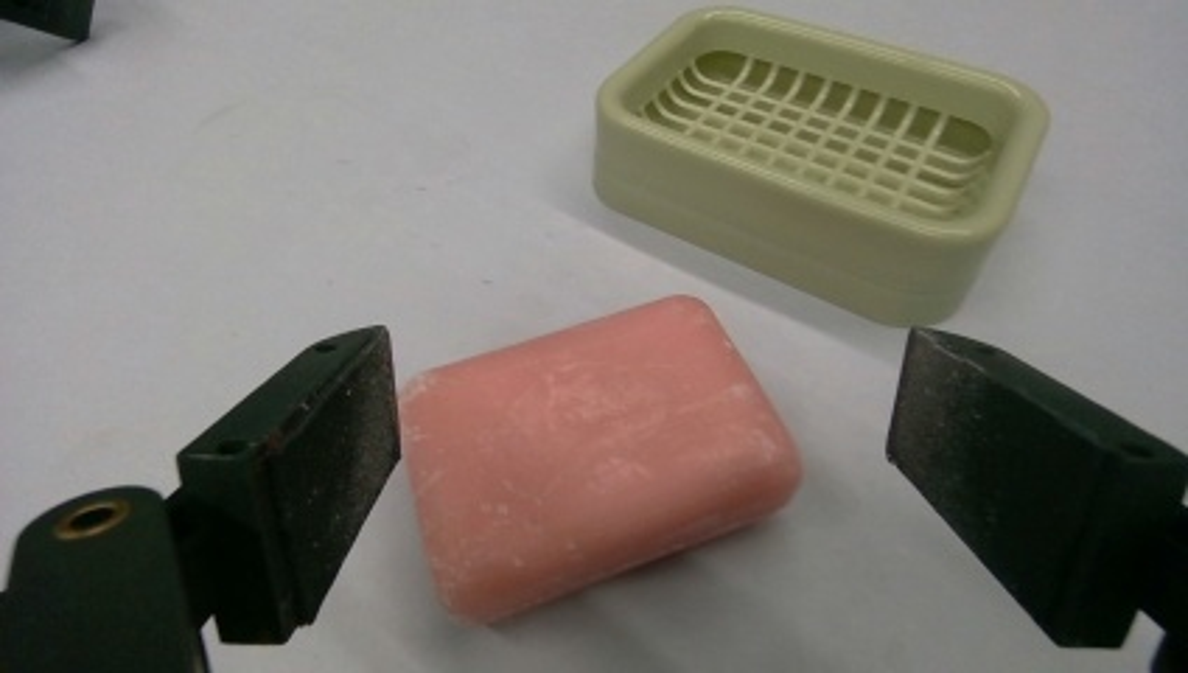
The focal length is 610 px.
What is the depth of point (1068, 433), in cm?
6.6
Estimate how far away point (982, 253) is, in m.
0.15
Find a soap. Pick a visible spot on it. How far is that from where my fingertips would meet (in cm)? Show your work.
Where the fingertips would meet: at (641, 371), depth ≈ 11.2 cm
Soap: at (601, 447), depth ≈ 12.2 cm
Ahead = object depth - fingertip depth = 12.2 - 11.2 = 1.0 cm
Right of the fingertips ≈ -0.7 cm
Down from the fingertips ≈ 1.6 cm
Total distance = √(ahead² + right² + down²) = √(1.0² + (-0.7)² + 1.6²) = 2.0 cm
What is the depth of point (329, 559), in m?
0.07
